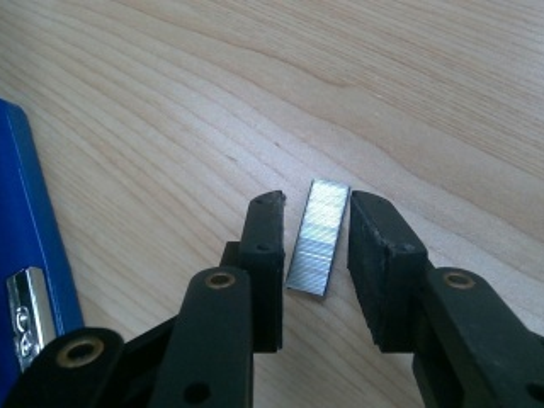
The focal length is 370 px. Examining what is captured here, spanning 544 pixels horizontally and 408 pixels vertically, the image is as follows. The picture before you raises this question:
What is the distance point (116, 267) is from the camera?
5.22 inches

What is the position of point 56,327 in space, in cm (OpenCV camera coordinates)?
(-6.6, 3.8, 11.7)

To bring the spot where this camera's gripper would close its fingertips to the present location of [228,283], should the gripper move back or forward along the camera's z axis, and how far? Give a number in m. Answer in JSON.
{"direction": "back", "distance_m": 0.041}

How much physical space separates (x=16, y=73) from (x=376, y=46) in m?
0.16

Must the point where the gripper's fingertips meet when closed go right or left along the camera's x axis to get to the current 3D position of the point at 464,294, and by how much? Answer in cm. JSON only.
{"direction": "right", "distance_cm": 2.0}

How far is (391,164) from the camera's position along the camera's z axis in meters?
0.13

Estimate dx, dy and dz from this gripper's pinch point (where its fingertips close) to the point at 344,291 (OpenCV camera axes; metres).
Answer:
(0.009, 0.021, 0.003)

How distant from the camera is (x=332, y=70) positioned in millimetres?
145

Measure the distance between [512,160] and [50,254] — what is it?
0.16 metres

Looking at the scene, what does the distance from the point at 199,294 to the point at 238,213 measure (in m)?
0.07

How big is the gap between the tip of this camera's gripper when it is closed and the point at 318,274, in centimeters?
1.5

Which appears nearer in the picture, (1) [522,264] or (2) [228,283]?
(2) [228,283]

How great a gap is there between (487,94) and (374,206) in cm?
7.8

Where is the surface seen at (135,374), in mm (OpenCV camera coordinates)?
(-23, 29, 63)

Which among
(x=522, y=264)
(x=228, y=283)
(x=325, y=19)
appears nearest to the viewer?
(x=228, y=283)

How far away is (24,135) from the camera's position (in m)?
0.15

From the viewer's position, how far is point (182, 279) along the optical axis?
12.6cm

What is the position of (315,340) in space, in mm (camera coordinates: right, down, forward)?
(13, 41, 111)

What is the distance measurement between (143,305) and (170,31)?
0.393 ft

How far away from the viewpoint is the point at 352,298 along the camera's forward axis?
0.372 feet

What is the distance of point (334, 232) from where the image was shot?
0.321ft

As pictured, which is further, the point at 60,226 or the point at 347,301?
the point at 60,226

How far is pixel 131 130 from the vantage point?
153mm

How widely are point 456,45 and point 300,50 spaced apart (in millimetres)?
61

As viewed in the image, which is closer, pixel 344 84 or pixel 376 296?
pixel 376 296

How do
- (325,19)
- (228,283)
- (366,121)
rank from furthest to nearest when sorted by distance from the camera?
(325,19) > (366,121) > (228,283)

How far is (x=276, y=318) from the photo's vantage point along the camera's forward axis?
0.08 m
